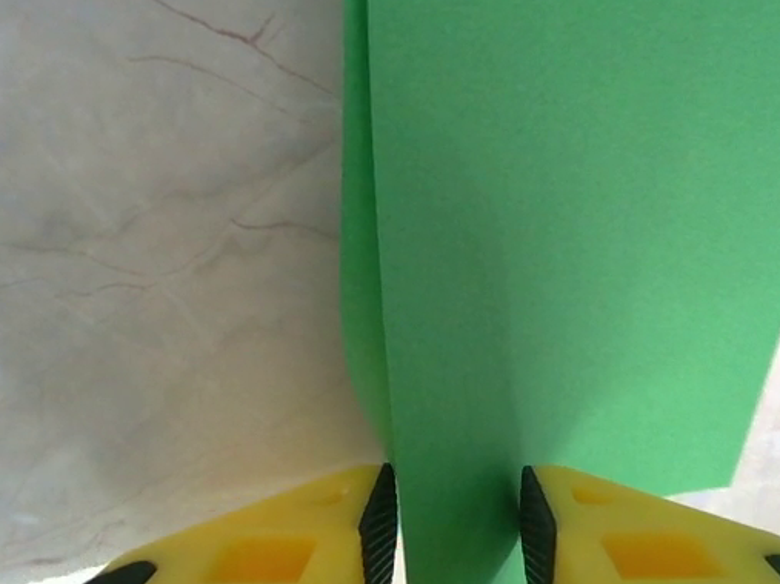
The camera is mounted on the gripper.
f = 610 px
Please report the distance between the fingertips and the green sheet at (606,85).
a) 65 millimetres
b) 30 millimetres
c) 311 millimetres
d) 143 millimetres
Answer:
a
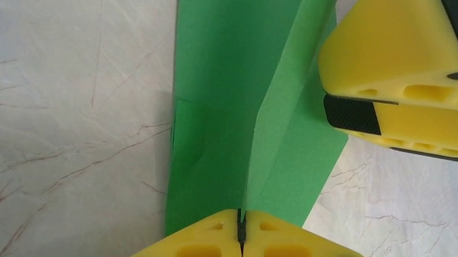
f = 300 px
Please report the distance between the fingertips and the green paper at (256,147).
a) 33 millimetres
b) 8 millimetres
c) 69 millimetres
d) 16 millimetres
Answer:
a
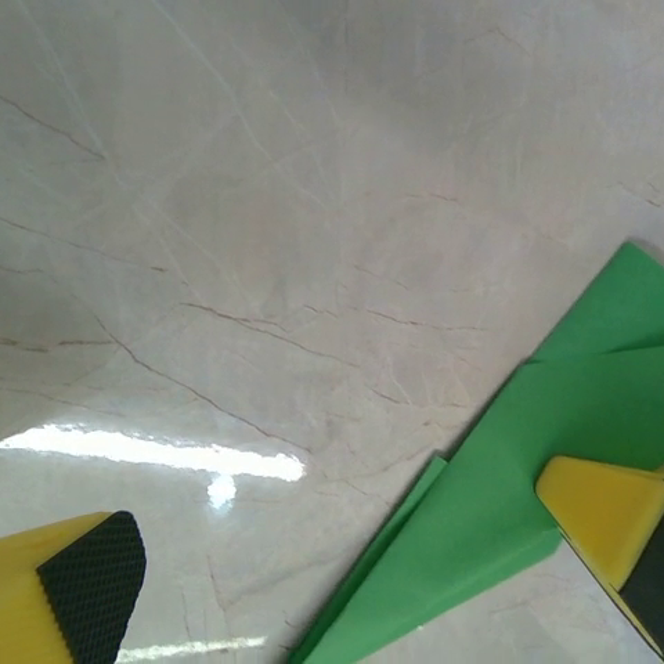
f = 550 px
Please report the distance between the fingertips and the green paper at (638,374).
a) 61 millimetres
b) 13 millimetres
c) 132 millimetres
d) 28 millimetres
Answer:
c
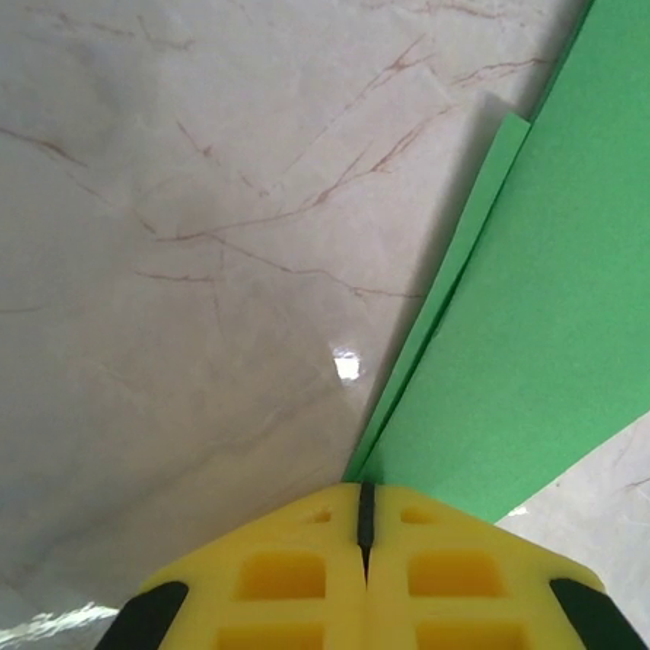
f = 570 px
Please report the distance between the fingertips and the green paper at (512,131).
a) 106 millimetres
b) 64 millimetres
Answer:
b
